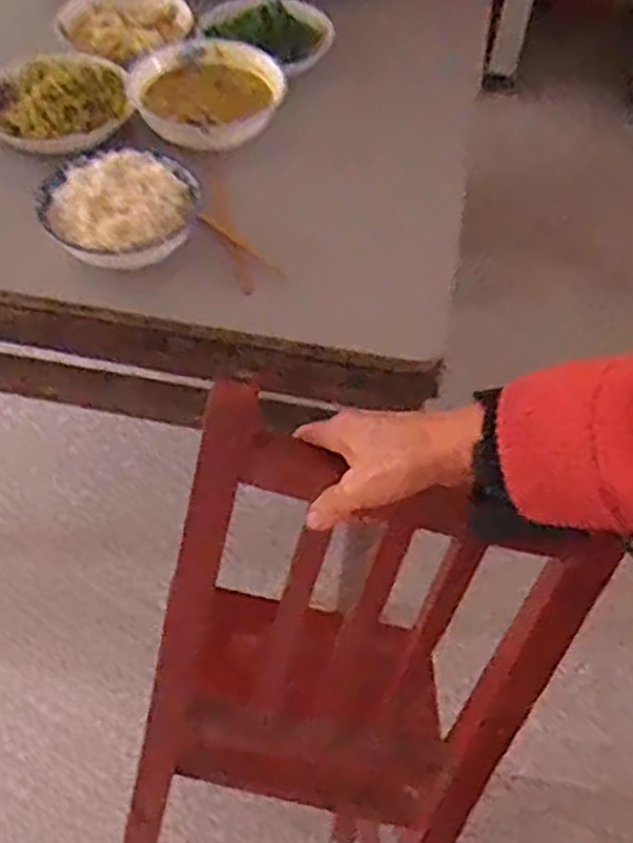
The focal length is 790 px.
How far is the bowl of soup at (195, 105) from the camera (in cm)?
92.6
